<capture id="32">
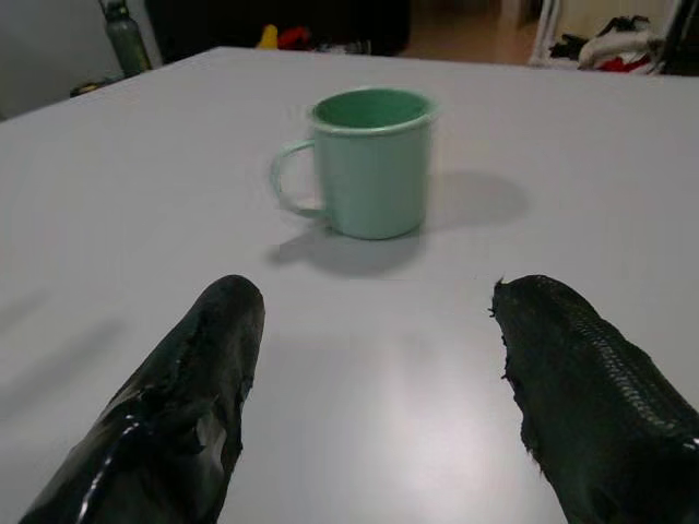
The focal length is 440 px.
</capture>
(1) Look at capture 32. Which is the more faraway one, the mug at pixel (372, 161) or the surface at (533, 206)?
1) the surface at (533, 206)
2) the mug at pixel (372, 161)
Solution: 1)
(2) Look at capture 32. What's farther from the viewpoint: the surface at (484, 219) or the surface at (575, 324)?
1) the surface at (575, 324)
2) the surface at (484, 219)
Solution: 2)
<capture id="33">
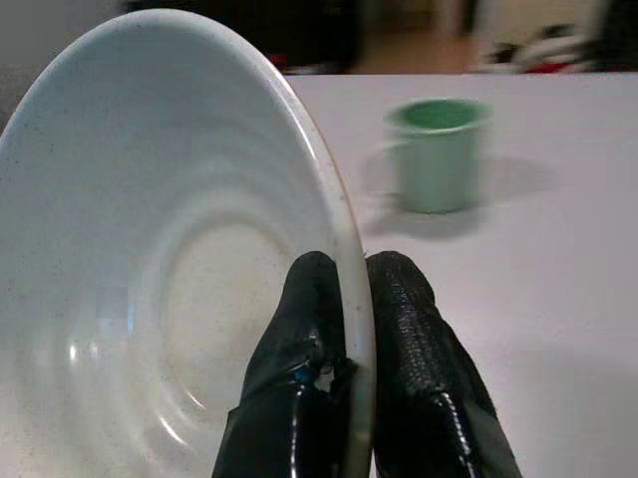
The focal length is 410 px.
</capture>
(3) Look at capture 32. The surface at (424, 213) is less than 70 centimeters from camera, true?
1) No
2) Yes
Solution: 2)
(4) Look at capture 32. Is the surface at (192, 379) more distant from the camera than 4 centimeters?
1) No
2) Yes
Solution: 2)
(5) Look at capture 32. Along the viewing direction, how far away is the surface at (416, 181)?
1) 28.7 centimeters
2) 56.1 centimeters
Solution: 1)
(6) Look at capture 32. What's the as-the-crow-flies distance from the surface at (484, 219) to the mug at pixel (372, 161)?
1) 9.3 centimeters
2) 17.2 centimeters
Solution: 1)
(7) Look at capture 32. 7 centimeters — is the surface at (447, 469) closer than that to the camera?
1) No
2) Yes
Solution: 1)
